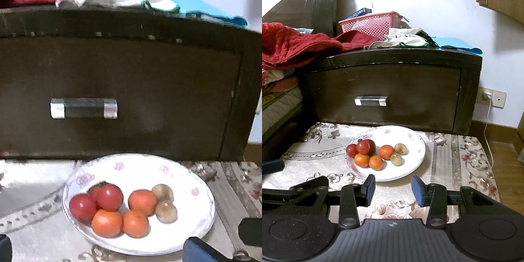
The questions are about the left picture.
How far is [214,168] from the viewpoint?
45.9cm

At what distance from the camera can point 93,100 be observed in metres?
0.405

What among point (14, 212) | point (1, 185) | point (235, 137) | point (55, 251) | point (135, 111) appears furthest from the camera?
point (235, 137)

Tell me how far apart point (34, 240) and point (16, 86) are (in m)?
0.208

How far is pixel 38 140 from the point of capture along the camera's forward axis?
422 mm

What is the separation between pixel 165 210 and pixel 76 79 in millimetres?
207

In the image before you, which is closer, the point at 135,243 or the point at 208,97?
the point at 135,243

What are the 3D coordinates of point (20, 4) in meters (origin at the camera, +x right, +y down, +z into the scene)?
(-0.159, -0.197, 0.394)

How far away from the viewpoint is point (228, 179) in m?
0.441

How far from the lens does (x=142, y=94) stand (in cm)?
41.5

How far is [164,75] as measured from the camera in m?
0.408

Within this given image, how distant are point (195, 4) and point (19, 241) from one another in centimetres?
60.4

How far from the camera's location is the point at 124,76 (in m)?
0.400

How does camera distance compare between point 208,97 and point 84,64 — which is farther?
point 208,97

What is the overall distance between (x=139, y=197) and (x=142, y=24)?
0.723 ft

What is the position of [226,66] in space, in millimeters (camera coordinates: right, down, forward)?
(141, -98, 413)

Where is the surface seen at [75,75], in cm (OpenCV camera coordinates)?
(-7.4, -7.6, 38.8)

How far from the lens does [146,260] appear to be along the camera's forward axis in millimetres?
291

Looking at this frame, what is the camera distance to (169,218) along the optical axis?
329mm

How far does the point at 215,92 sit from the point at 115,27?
17.6 centimetres

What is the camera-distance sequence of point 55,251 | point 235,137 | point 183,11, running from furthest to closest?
point 183,11 > point 235,137 > point 55,251

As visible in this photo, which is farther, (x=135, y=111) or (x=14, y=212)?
(x=135, y=111)

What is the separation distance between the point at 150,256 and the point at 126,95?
220mm
